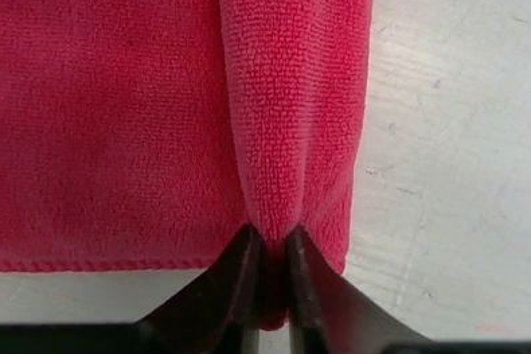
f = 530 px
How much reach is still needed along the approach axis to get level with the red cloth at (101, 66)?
It's 1.5 in.

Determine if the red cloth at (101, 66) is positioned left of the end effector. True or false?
True.

